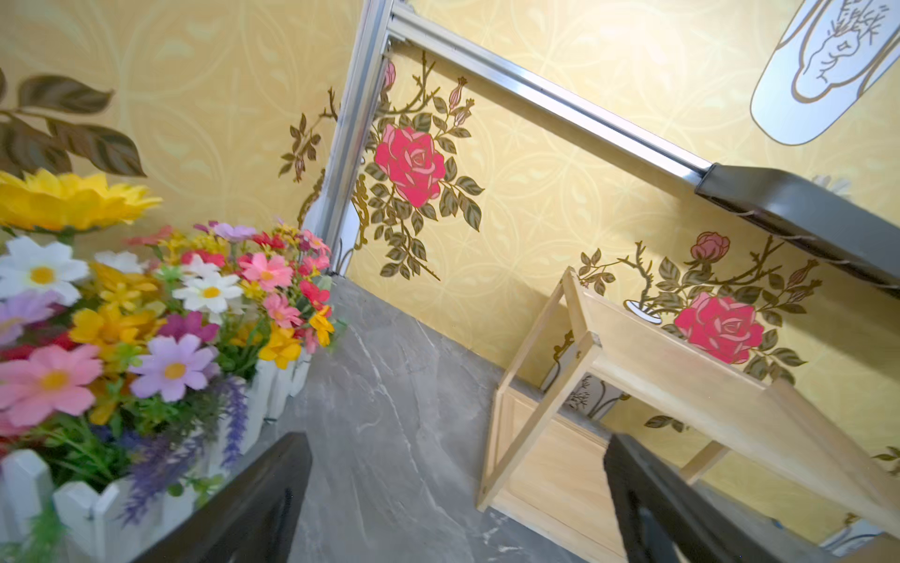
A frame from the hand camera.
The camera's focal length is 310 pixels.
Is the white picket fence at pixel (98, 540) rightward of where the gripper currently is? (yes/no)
no

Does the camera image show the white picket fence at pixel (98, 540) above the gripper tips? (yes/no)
no

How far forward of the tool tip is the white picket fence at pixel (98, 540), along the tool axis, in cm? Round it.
2

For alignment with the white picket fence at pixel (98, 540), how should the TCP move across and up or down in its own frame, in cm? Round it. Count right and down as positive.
[-18, 10]

